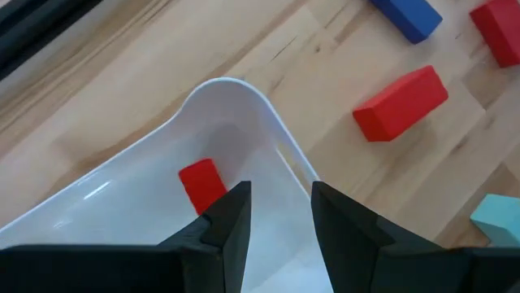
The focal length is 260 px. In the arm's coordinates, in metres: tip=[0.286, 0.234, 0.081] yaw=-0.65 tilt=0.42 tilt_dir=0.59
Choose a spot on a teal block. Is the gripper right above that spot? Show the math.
Teal block: at (496, 216)
Where the gripper would land: (257, 179)
Gap right in the image ~ 0.198 m
Gap up in the image ~ -0.033 m
Image right, in the arm's axes = (cos(yaw), sin(yaw)) = (cos(-0.65), sin(-0.65)) = (0.796, -0.605)
Image up, in the arm's axes = (-sin(yaw), cos(yaw)) = (0.605, 0.796)
Move = gap right * image right + gap up * image up = 0.198 * (0.796, -0.605) + (-0.033) * (0.605, 0.796) = (0.138, -0.146) m
Goal = tip + move = (0.286, 0.234) + (0.138, -0.146) = (0.424, 0.088) m
Length of the move = sqrt(0.138**2 + (-0.146)**2) = 0.201 m
Lined up (within 0.02 m)? 0.201 >= 0.02, so no
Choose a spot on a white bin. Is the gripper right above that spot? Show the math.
White bin: at (125, 206)
Where the gripper would land: (257, 179)
Gap right in the image ~ -0.097 m
Gap up in the image ~ -0.018 m
Image right, in the arm's axes = (cos(yaw), sin(yaw)) = (cos(-0.65), sin(-0.65)) = (0.796, -0.605)
Image up, in the arm's axes = (-sin(yaw), cos(yaw)) = (0.605, 0.796)
Move = gap right * image right + gap up * image up = -0.097 * (0.796, -0.605) + (-0.018) * (0.605, 0.796) = (-0.088, 0.044) m
Goal = tip + move = (0.286, 0.234) + (-0.088, 0.044) = (0.198, 0.278) m
Length of the move = sqrt((-0.088)**2 + 0.044**2) = 0.098 m
Lined up (within 0.02 m)? 0.098 >= 0.02, so no
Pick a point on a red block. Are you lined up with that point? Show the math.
Red block: at (391, 112)
Where the gripper would land: (257, 179)
Gap right in the image ~ 0.094 m
Gap up in the image ~ 0.049 m
Image right, in the arm's axes = (cos(yaw), sin(yaw)) = (cos(-0.65), sin(-0.65)) = (0.796, -0.605)
Image up, in the arm's axes = (-sin(yaw), cos(yaw)) = (0.605, 0.796)
Move = gap right * image right + gap up * image up = 0.094 * (0.796, -0.605) + 0.049 * (0.605, 0.796) = (0.104, -0.018) m
Goal = tip + move = (0.286, 0.234) + (0.104, -0.018) = (0.390, 0.216) m
Length of the move = sqrt(0.104**2 + (-0.018)**2) = 0.106 m
Lined up (within 0.02 m)? 0.106 >= 0.02, so no
